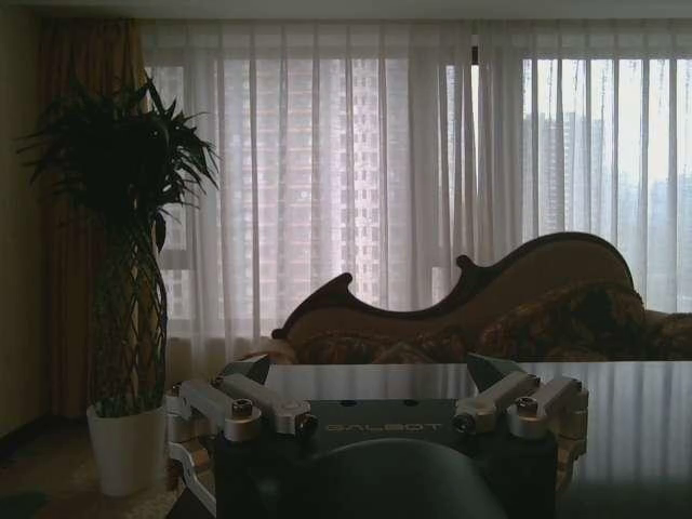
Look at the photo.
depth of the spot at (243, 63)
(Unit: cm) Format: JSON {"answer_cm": 248.3}
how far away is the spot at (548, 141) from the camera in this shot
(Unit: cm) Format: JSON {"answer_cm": 255.7}
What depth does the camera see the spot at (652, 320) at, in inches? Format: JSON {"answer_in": 66.7}
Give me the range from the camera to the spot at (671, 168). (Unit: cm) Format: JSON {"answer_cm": 255.9}
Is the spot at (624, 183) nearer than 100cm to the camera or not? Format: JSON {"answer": false}
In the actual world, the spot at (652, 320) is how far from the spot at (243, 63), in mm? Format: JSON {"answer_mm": 2439}
